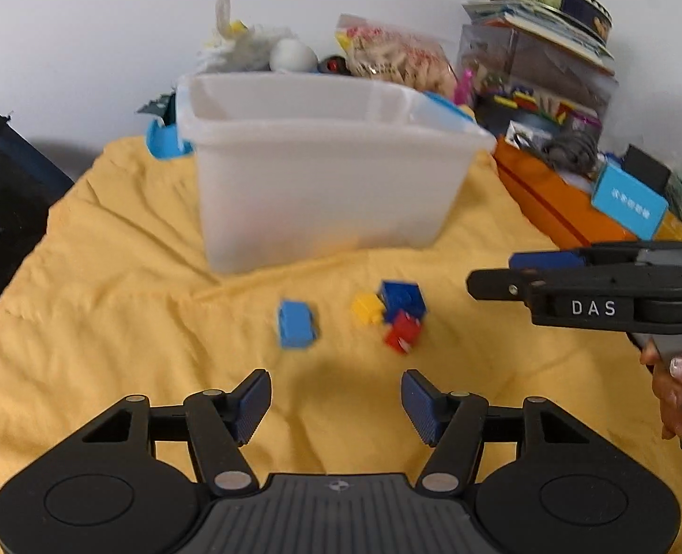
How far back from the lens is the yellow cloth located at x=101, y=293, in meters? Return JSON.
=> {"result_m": 0.222}
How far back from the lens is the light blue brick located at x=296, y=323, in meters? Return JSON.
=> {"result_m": 0.226}
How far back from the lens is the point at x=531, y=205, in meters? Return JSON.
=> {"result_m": 0.459}
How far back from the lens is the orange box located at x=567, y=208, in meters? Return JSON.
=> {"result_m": 0.390}
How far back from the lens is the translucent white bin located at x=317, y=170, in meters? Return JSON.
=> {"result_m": 0.238}
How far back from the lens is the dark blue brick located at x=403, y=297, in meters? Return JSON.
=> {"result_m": 0.258}
